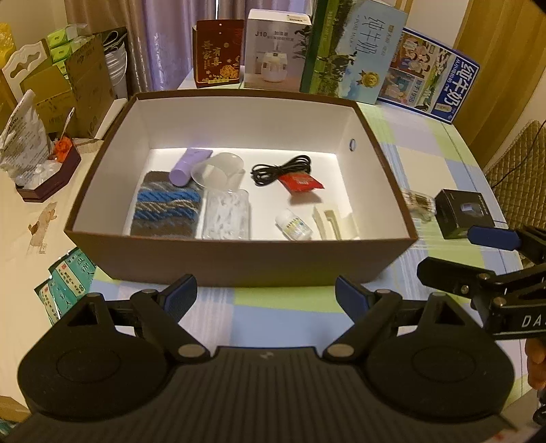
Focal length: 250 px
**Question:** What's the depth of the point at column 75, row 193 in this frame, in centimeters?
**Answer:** 66.3 cm

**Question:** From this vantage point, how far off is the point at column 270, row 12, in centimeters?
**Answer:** 42.4 cm

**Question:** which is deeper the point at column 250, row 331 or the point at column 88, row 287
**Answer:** the point at column 88, row 287

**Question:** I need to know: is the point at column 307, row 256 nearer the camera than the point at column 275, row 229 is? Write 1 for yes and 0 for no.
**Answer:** 1

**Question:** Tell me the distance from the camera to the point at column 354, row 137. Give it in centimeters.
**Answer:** 35.5 cm

